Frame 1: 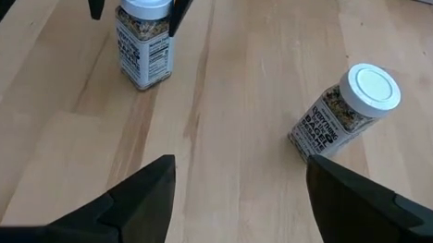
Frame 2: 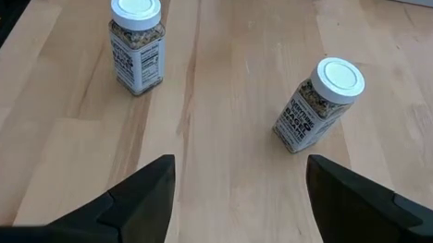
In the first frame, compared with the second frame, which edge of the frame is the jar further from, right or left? left
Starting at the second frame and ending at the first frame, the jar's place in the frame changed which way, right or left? right
